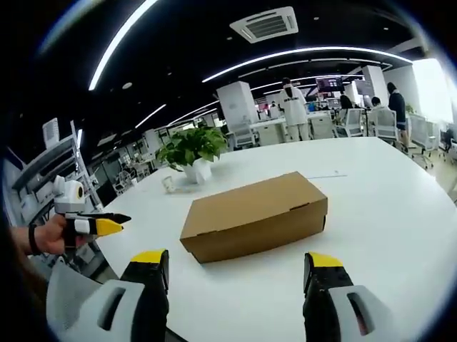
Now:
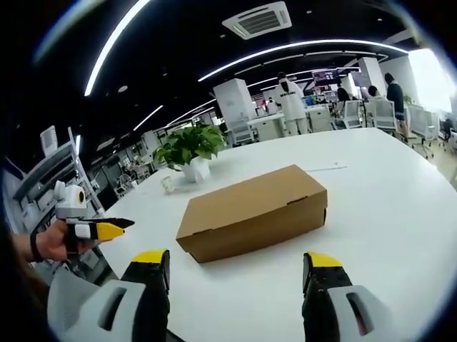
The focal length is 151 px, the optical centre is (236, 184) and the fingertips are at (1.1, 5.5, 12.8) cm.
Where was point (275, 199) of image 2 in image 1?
[278, 204]
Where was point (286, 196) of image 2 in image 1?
[289, 202]
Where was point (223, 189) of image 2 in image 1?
[226, 192]
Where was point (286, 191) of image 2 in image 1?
[289, 197]
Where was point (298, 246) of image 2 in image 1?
[298, 250]
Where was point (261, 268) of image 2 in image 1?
[262, 270]
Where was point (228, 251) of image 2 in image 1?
[231, 253]
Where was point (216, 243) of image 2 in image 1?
[218, 244]
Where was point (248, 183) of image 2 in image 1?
[251, 187]
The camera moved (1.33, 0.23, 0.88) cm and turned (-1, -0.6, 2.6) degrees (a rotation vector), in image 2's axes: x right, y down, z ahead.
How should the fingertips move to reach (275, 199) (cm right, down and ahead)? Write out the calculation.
In image 1: (278, 204)
Lens distortion: small
Without the rotation = (278, 204) rotated by (1, 0.6, -2.6) degrees = (280, 199)
Disparity in x = 280 - 275 = 5 px, too small to triangulate
Depth by eye ≈ 26.9 cm
Right of the camera ≈ 7.2 cm
Down from the camera ≈ 2.8 cm
Offset = (right, down, depth) - fingertips = (7.2, 2.8, 26.9) - (1.1, 5.5, 12.8) = (6.1, -2.7, 14.1) cm
Is that point where the fingertips would close? no
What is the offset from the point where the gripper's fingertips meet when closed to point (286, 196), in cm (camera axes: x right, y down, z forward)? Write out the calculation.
In image 1: (289, 202)
Lens distortion: small
Without the rotation = (289, 202) rotated by (1, 0.6, -2.6) degrees = (291, 197)
Disparity in x = 291 - 286 = 5 px, too small to triangulate
Depth by eye ≈ 26.6 cm
Right of the camera ≈ 9.2 cm
Down from the camera ≈ 2.2 cm
Offset = (right, down, depth) - fingertips = (9.2, 2.2, 26.6) - (1.1, 5.5, 12.8) = (8.1, -3.3, 13.8) cm
Is that point where the fingertips would close? no
